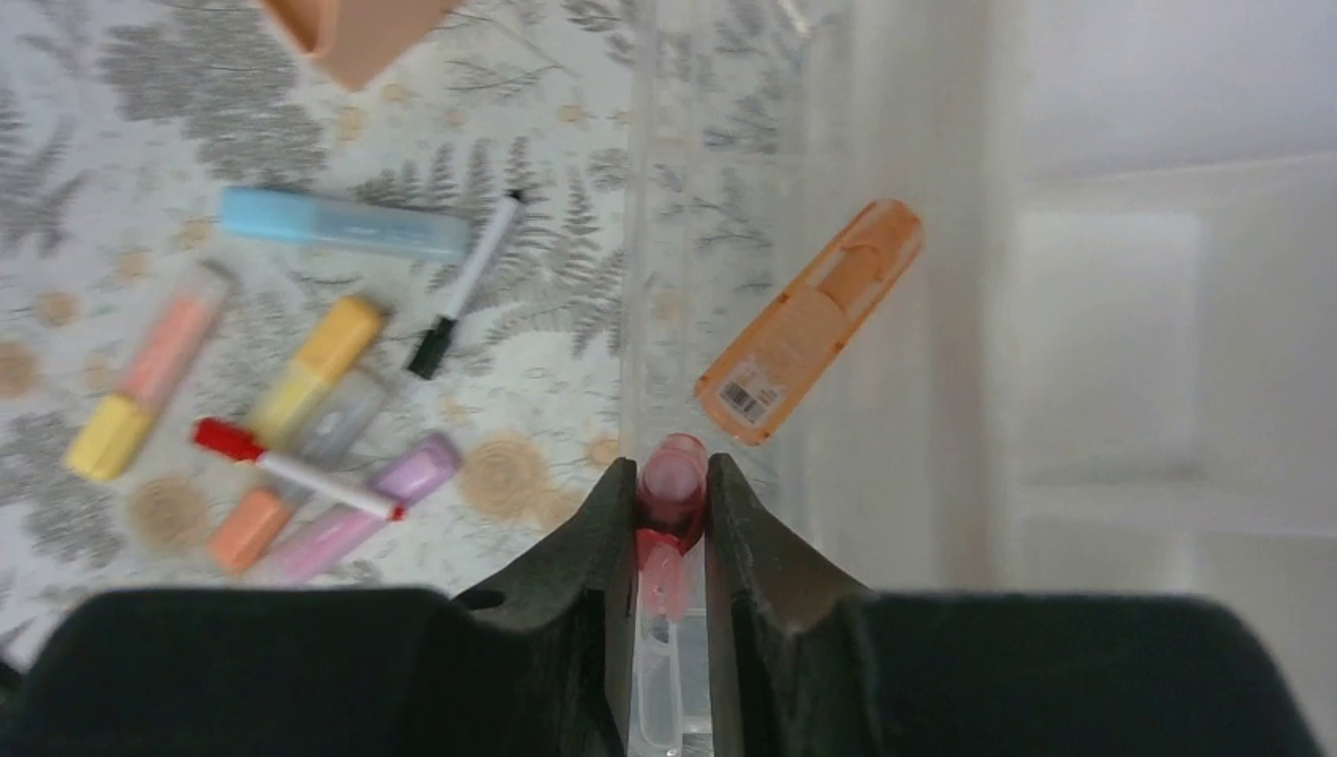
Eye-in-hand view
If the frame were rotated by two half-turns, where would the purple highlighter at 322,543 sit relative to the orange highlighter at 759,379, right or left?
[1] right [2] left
[2] left
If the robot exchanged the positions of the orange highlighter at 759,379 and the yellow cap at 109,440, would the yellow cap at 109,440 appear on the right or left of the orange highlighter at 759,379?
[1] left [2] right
[2] right
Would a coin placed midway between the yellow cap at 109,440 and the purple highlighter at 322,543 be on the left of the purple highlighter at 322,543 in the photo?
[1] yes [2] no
[1] yes
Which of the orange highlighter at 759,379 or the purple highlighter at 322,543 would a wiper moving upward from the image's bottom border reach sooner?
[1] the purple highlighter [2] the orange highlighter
[1] the purple highlighter
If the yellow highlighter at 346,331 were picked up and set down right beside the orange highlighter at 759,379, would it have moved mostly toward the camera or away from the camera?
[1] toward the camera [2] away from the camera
[1] toward the camera
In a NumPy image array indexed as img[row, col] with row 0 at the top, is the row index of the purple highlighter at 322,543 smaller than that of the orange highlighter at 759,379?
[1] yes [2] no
[2] no
